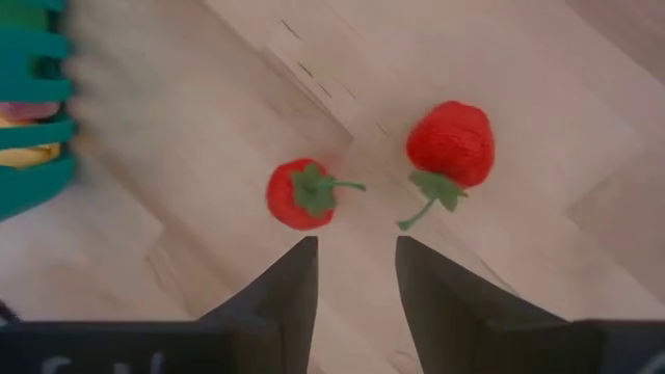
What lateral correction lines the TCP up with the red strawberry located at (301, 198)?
Left: 24 mm
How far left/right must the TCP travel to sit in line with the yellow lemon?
Left: 214 mm
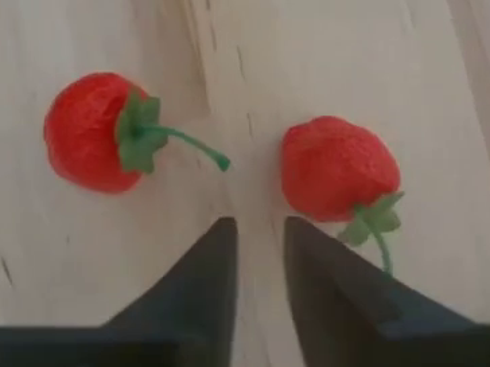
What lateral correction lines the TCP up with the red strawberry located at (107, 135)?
Left: 46 mm
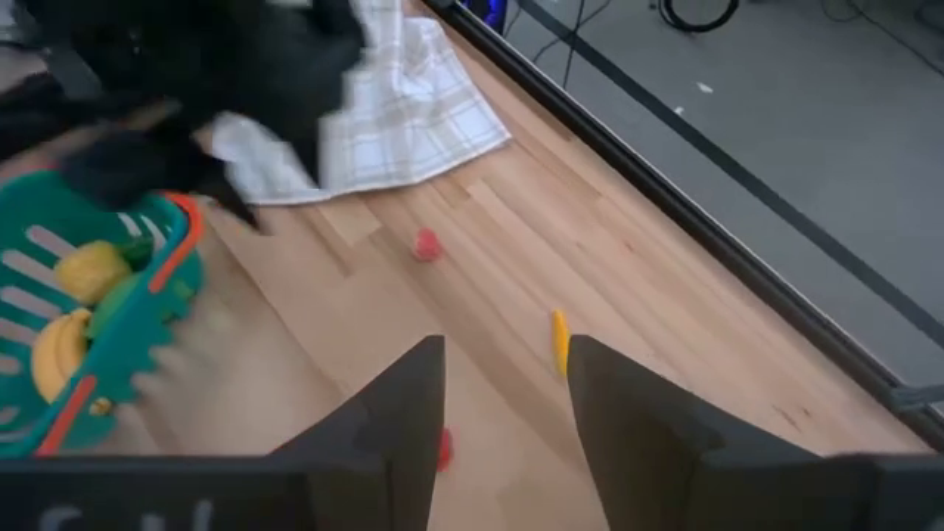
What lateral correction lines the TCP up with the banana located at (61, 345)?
Left: 348 mm
